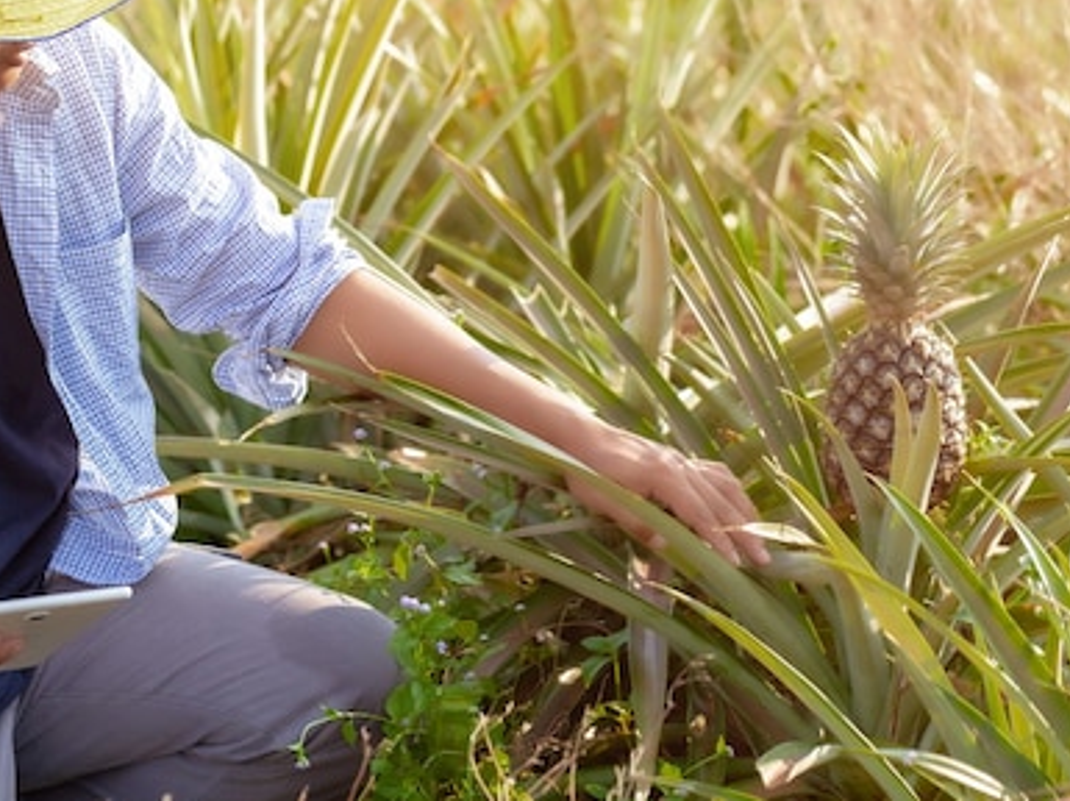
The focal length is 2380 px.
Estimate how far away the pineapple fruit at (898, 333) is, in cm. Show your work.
Opposite edges: (884, 130), (881, 480)
Real size ≈ 36.5 cm
Apparent size = √((884 - 881)² + (480 - 130)²) = 350 px
Distance = focal length × real size / apparent size = 2380 × 36.5 / 350 = 248.2 cm
